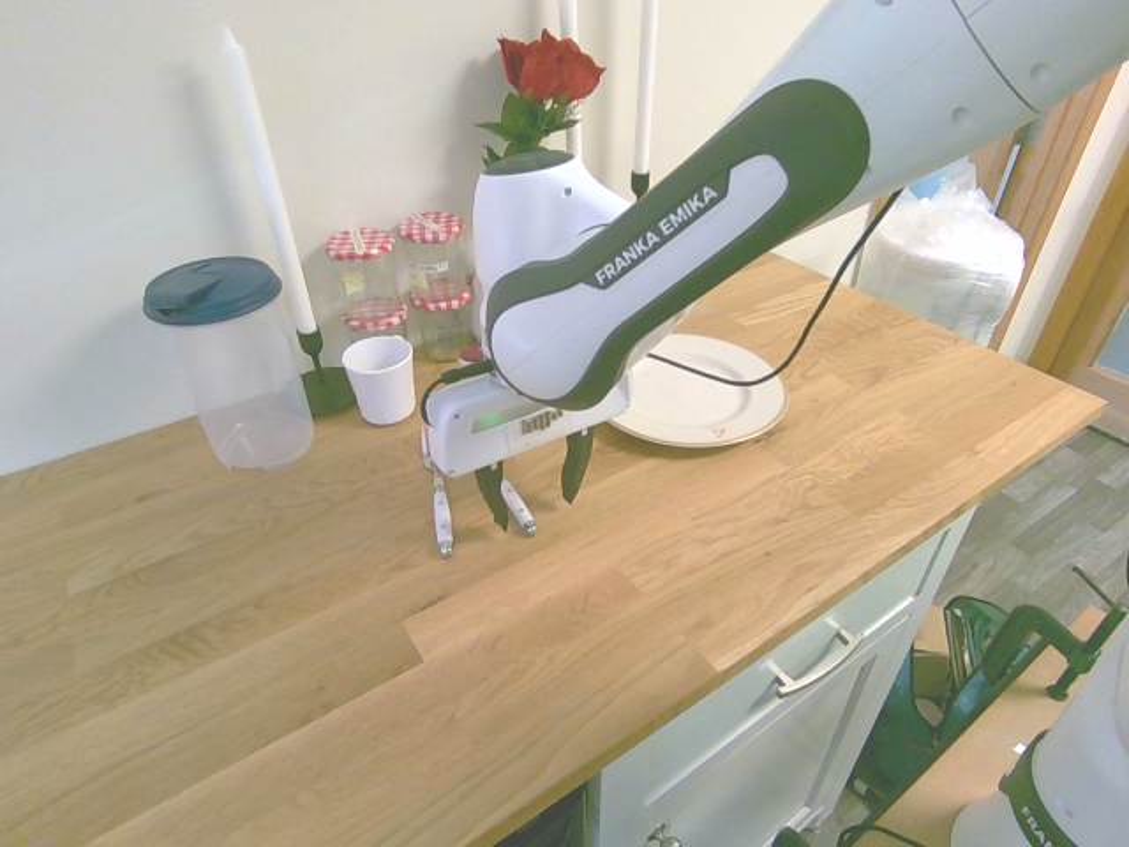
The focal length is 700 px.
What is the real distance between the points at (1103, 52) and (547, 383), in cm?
30.0
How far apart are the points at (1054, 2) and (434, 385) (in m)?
0.436
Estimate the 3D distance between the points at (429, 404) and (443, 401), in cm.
1.2
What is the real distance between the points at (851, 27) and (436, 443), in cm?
41.0
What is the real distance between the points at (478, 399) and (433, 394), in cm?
3.7
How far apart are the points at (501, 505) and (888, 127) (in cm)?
45.7
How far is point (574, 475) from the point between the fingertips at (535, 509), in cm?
5.4
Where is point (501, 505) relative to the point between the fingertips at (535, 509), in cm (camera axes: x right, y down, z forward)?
-3.0, -0.9, -4.5
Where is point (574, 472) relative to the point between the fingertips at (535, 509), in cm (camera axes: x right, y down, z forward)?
3.9, -3.9, -1.3
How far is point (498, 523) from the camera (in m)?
0.673
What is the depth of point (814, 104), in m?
0.309
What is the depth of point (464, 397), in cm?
56.9
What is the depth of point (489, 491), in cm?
64.4
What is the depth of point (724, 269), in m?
0.356
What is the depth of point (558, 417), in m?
0.632
